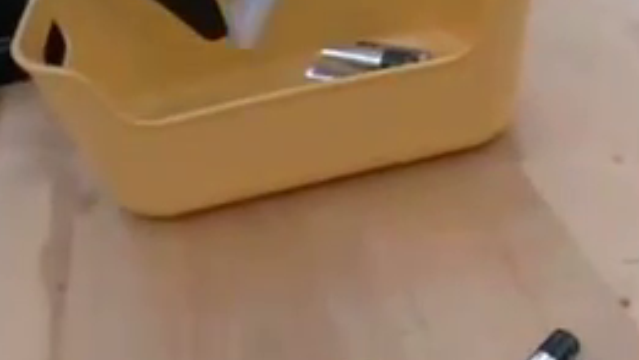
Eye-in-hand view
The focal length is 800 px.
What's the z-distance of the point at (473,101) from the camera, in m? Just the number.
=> 0.317
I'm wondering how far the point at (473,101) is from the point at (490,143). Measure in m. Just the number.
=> 0.031
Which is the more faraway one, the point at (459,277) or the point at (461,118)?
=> point at (461,118)
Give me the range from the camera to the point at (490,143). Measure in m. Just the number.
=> 0.341
